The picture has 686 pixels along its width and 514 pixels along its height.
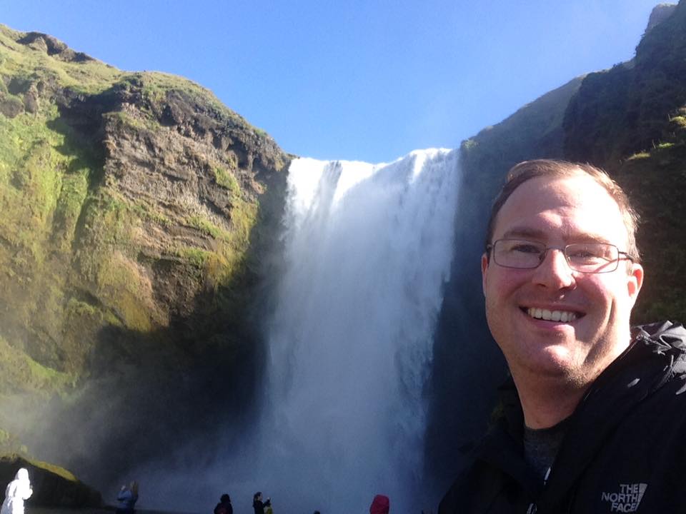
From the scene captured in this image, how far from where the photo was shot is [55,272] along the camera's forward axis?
22.2m

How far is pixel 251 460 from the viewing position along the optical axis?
2447cm

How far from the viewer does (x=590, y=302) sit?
4.70 ft

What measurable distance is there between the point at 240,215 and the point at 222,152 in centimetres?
378

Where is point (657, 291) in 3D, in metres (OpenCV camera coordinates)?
(7.42, 0.82, 12.08)

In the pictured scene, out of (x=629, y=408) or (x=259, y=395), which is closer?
(x=629, y=408)

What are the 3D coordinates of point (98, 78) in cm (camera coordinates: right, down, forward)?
(-1468, -1077, 3083)

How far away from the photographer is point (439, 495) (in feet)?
69.1

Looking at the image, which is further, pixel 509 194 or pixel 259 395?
pixel 259 395

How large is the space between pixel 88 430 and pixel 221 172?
14184 millimetres

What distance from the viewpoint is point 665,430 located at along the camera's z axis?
1.12m

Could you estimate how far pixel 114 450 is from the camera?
71.2 ft

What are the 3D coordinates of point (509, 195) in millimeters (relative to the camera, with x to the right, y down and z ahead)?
(558, -205, 1720)

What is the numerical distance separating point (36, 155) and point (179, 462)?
1579cm

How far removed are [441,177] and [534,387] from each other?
88.5ft

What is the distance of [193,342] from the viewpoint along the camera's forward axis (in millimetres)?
24281

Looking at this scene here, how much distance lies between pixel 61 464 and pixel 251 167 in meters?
17.2

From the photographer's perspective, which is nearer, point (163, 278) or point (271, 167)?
point (163, 278)

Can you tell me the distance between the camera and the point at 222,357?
2492cm

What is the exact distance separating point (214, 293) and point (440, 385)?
38.2 feet

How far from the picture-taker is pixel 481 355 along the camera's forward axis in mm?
23250

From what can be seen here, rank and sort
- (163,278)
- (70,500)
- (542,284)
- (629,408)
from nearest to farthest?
(629,408)
(542,284)
(70,500)
(163,278)

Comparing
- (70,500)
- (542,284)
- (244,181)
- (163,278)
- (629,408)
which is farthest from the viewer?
(244,181)
